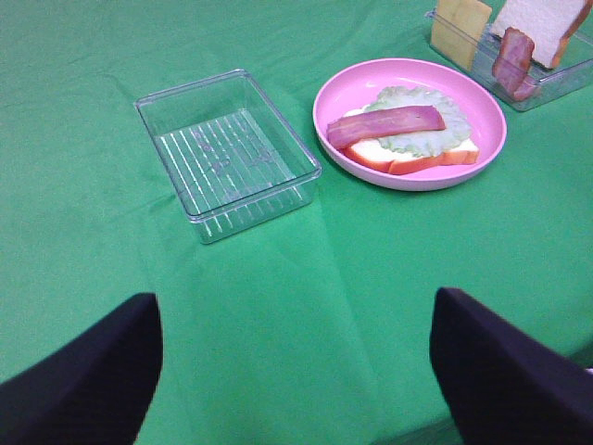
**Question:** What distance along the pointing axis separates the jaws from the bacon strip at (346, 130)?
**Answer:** 39.8 centimetres

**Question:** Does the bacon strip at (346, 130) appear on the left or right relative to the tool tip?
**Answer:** Right

